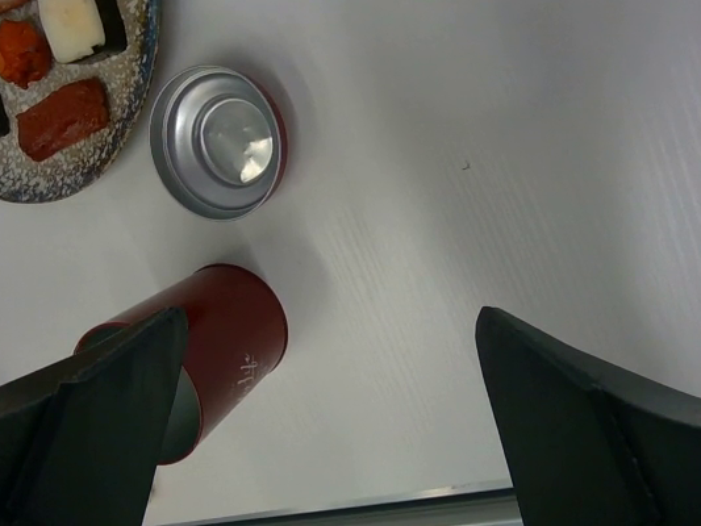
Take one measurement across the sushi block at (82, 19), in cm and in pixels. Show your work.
Actual size ≈ 4.6 cm
Edges: (44, 33), (118, 8)
Size in the image = √((118 − 44)² + (33 − 8)²) = 78 px
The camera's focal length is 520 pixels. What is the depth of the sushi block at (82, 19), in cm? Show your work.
Depth = focal length × actual size / size in the image = 520 × 4.6 / 78 = 30.7 cm
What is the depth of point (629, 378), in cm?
9.2
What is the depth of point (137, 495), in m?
0.114
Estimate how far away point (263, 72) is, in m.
0.298
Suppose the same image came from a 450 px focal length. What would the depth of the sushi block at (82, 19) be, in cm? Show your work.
Depth = focal length × actual size / size in the image = 450 × 4.6 / 78 = 26.5 cm
